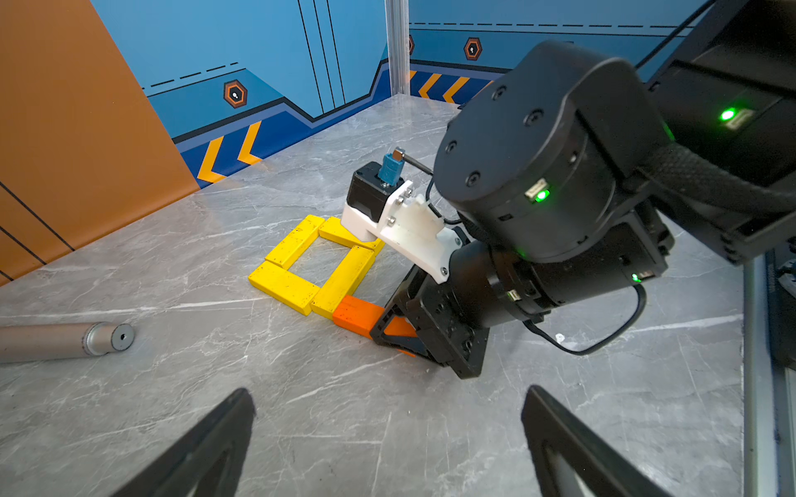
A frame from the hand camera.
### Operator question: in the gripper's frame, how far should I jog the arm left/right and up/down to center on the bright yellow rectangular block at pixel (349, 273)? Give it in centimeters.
You'd move 4.6 centimeters left and 8.6 centimeters down.

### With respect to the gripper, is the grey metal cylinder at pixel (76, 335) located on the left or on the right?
Should be left.

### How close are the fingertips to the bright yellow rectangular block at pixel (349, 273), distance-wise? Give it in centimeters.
I estimate 23.0 centimeters.

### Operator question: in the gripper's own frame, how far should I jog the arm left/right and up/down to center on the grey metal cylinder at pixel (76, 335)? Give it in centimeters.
Move 30.7 centimeters left and 11.1 centimeters down.

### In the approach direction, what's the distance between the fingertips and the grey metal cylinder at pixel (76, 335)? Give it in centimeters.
That'd be 14.3 centimeters.

